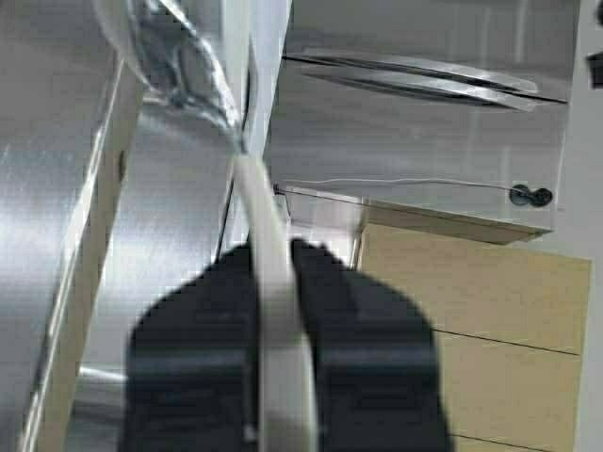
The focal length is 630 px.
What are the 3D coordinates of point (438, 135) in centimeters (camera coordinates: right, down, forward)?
(29.8, -24.1, 136.5)

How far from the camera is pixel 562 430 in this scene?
139.5 cm

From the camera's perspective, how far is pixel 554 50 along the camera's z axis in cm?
137.4

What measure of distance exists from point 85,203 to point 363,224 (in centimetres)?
123.5

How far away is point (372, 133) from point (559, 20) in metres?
0.487

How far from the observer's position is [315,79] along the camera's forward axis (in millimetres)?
1415

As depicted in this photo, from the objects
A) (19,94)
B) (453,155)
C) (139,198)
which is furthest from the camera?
(453,155)

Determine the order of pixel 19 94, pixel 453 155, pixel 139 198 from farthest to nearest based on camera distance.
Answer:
pixel 453 155 > pixel 139 198 > pixel 19 94

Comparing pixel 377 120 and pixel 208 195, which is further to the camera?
pixel 377 120

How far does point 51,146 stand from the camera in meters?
0.339

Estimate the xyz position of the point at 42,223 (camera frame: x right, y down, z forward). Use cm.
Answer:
(-13.8, -1.1, 33.2)

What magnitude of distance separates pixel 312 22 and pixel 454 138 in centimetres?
42.4

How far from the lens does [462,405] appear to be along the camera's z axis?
1419mm

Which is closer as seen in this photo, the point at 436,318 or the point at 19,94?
the point at 19,94

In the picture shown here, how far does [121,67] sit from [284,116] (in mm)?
1092

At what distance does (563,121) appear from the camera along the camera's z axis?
1324mm

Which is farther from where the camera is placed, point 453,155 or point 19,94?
point 453,155

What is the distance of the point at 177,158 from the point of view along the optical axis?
675 millimetres

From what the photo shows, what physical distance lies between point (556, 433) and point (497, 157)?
629mm

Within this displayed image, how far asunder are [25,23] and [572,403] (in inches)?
54.40

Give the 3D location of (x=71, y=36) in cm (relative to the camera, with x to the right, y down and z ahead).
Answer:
(-12.8, -11.6, 34.6)

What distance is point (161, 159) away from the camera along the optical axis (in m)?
0.669

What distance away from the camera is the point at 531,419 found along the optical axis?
1402 millimetres
